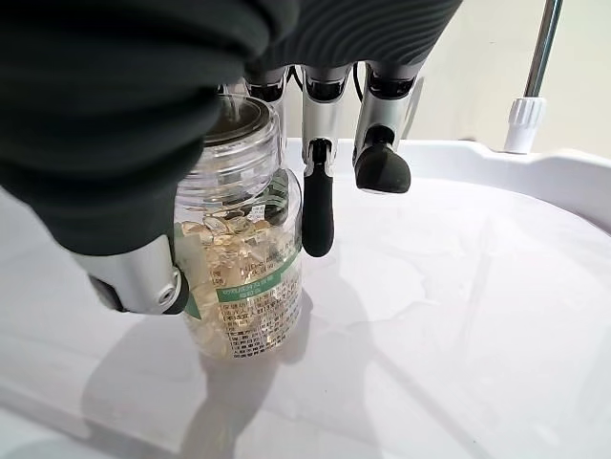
[request] how far away is the capsule bottle seen at [242, 277] from the camera in this shot
Use cm. No need to be exact. Answer in a sentence.
[reply] It's roughly 10cm from the lens.
[request] From this vantage point, how far off is point [220, 151], in cm? No need to be exact. Answer in a sentence.
[reply] It's 8cm away.
[request] how far is the capsule bottle seen at [242, 277] from point [220, 151] in real life
Use cm. No need to be exact. Answer in a sentence.
[reply] I'd say 4cm.
[request] When you look at this picture and think about how far things are from the camera, which would you say is nearer, point [195, 216] or point [273, 285]? Answer in a sentence.
[reply] The closer one is point [195, 216].
[request] Point [264, 247] and point [152, 277]: which is further from the camera? Answer in a sentence.
[reply] I'd go with point [264, 247].
